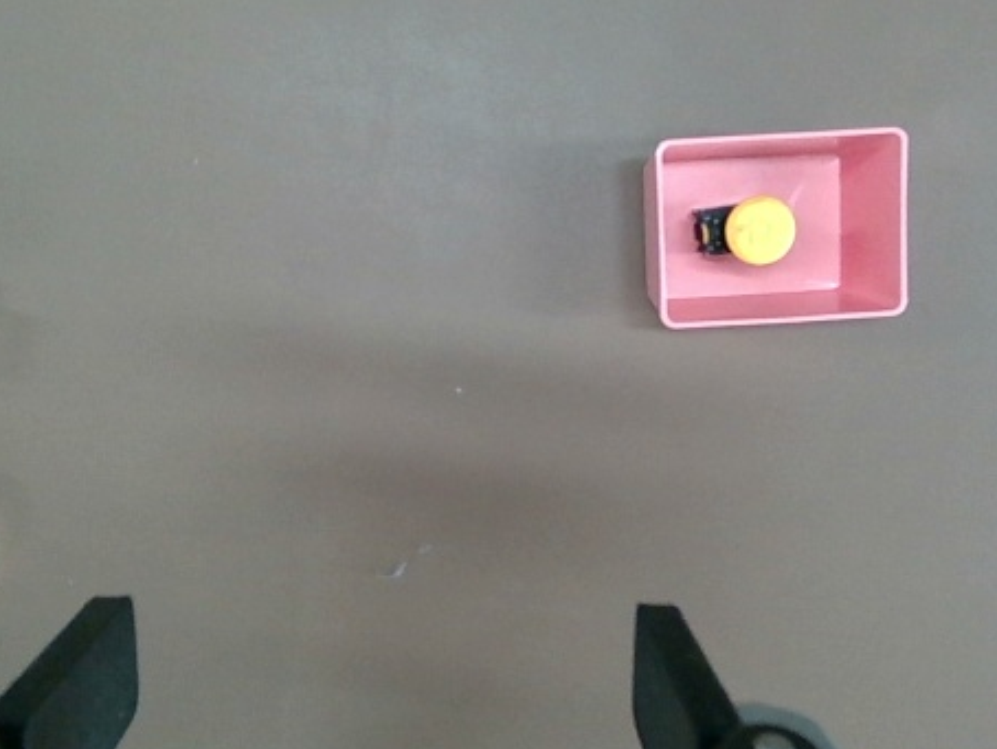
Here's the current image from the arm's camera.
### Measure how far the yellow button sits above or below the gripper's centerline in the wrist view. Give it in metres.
up by 0.075

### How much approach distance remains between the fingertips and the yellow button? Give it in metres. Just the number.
0.321

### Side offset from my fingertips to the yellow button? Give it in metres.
right by 0.190

